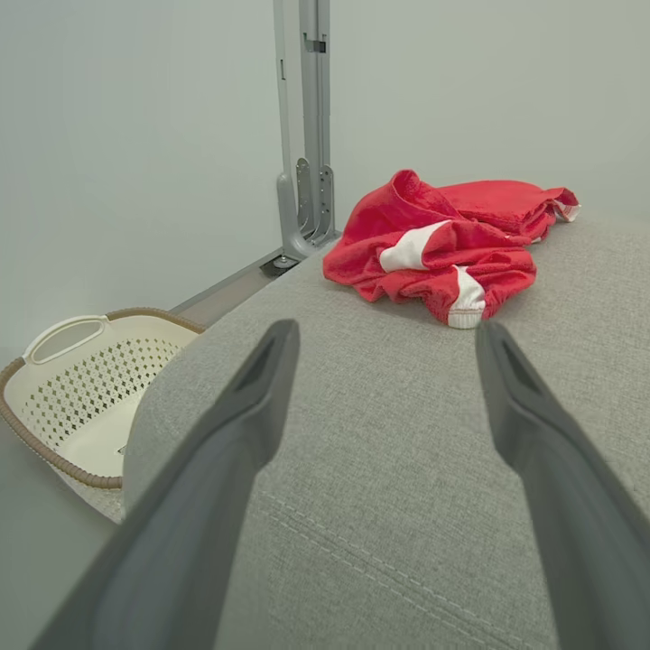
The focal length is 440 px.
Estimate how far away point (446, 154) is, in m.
0.891
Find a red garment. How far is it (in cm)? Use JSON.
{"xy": [415, 251], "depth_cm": 29.6}
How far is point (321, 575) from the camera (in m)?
0.209
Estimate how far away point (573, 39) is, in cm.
70.0
